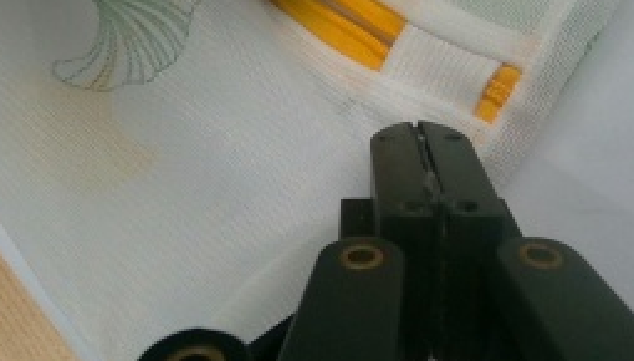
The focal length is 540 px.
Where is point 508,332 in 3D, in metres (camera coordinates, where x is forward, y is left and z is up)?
(0.066, -0.024, -0.019)

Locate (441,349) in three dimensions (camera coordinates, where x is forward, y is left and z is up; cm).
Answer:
(7.4, -1.7, -2.3)

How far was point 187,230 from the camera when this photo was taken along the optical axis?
4.61 inches

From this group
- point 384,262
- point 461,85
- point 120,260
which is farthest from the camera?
point 120,260

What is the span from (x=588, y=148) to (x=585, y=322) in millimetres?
59

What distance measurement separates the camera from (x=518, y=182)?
0.326 ft

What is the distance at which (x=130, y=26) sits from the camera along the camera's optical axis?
0.488 feet

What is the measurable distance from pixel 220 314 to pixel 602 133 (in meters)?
0.082

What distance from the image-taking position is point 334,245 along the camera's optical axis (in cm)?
7.0

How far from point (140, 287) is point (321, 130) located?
5.0 centimetres

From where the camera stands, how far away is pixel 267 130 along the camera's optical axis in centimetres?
12.5

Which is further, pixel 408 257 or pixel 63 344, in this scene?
pixel 63 344

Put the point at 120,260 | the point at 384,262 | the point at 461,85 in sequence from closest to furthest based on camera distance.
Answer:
the point at 384,262 < the point at 461,85 < the point at 120,260

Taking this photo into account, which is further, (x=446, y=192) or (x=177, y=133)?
(x=177, y=133)

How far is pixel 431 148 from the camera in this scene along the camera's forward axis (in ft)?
0.277

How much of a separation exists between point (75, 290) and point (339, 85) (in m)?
0.080

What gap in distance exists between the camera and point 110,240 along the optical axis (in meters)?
0.139

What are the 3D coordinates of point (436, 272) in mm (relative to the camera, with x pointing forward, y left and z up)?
(72, -16, -12)

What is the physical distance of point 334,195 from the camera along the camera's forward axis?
0.333 feet

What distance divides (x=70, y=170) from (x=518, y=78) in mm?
115

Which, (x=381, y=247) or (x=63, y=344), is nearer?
(x=381, y=247)

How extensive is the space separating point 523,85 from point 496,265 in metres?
0.040

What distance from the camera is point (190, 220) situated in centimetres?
12.1
